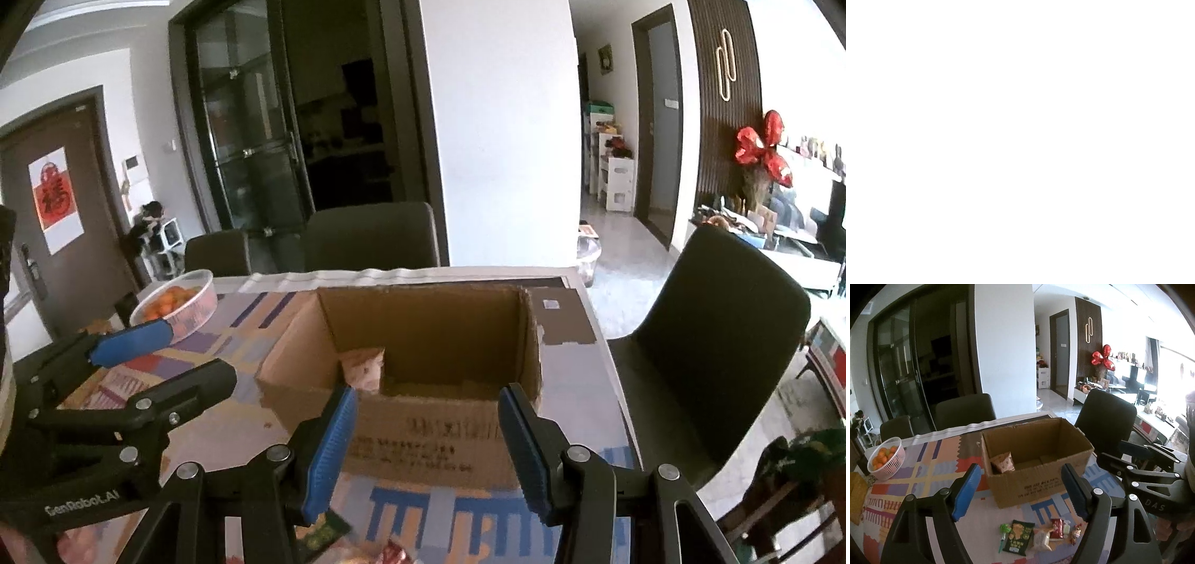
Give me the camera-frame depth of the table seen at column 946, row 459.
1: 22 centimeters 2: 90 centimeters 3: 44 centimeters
3
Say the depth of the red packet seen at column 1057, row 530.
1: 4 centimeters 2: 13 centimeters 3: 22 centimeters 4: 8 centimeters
3
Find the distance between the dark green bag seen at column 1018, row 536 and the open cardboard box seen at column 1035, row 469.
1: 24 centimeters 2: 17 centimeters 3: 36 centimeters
2
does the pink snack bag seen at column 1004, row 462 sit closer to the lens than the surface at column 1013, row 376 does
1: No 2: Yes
2
